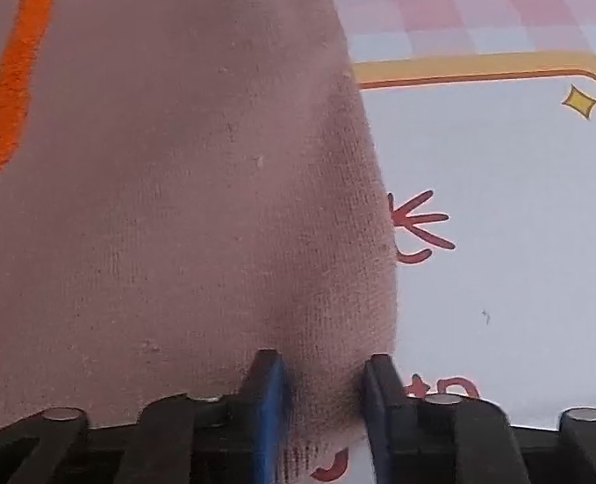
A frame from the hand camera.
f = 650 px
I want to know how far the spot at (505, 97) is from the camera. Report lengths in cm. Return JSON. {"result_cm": 23.0}
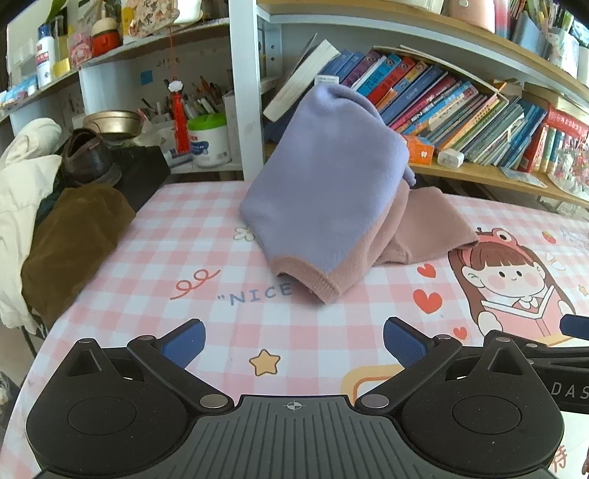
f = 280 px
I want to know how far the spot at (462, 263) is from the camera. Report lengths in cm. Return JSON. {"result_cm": 30.5}
